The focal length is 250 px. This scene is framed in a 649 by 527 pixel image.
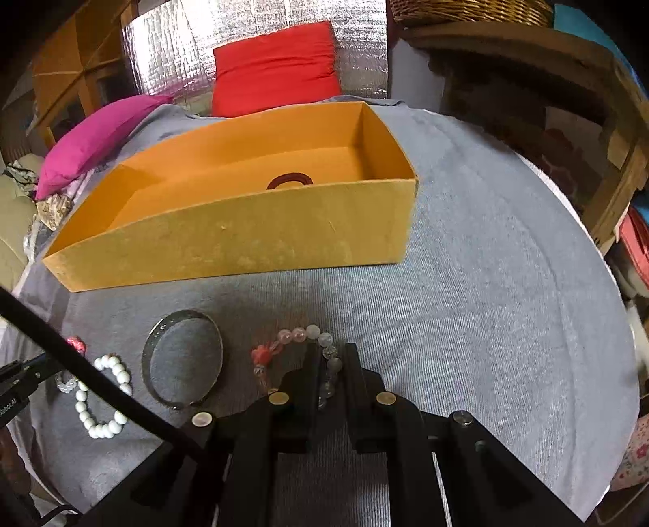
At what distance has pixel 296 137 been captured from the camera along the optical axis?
0.853 feet

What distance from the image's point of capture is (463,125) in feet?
1.140

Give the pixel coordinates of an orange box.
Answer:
(243,239)

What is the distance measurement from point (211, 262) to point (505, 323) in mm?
193

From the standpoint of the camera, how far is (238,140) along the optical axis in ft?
0.836

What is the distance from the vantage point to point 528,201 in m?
0.206

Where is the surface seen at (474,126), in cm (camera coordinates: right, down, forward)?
(29.4, -32.1, 36.1)

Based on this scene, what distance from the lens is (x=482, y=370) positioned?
113 mm

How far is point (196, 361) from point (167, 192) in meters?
0.254

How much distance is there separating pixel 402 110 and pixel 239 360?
0.522m

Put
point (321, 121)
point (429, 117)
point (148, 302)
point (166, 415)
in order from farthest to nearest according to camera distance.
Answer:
point (429, 117), point (321, 121), point (148, 302), point (166, 415)

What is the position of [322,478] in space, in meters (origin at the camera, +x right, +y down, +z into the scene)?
(-0.003, 0.088, 0.089)

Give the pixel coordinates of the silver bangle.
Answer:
(183, 359)

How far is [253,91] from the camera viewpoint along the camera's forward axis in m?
0.541

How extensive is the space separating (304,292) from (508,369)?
0.436 ft

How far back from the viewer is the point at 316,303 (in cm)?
14.5

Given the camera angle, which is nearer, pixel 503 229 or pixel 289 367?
pixel 289 367

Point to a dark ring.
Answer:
[290, 177]

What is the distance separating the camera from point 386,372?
0.119m

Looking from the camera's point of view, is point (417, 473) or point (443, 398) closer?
point (417, 473)

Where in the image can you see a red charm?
(261, 354)
